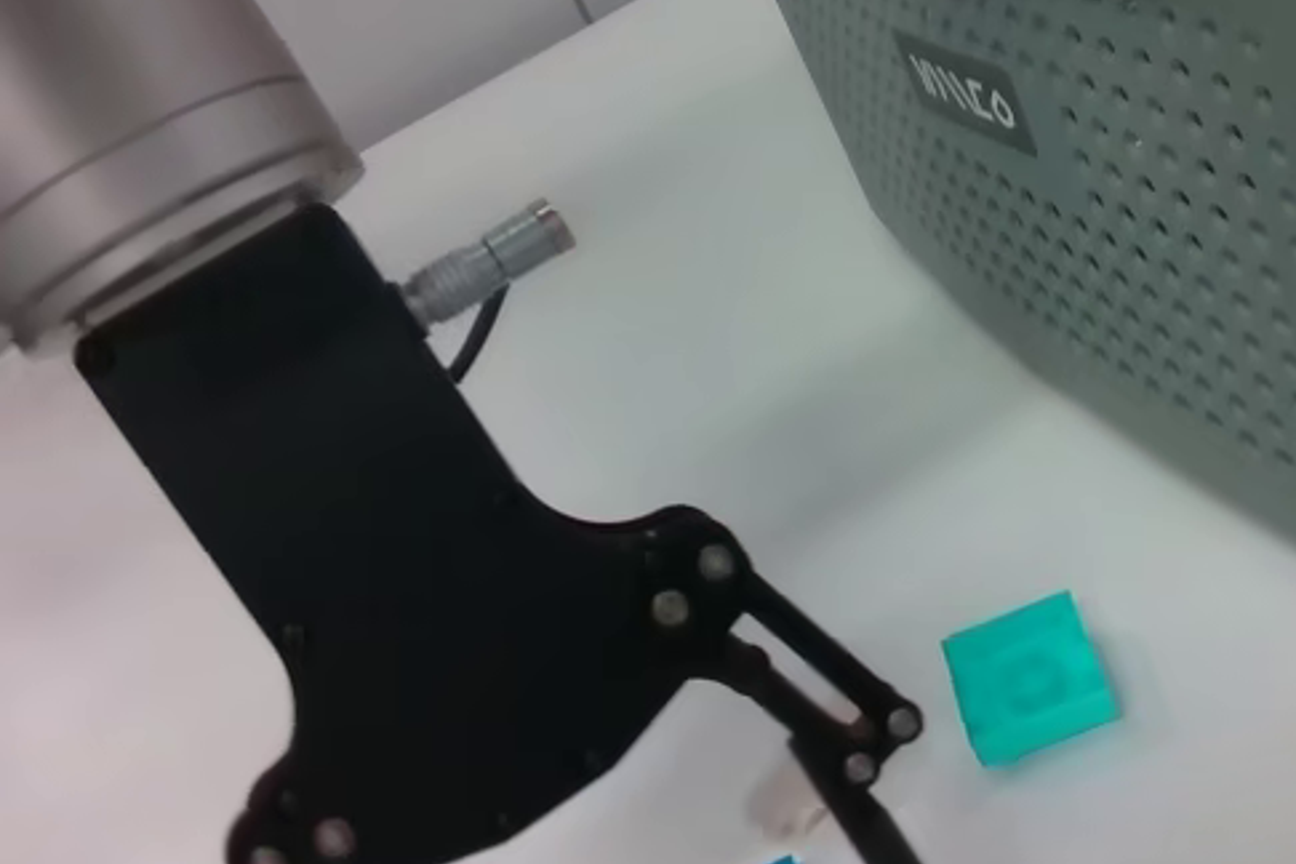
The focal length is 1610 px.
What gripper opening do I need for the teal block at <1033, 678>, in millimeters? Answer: 33mm.
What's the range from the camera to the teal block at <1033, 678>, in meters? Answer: 0.344m.
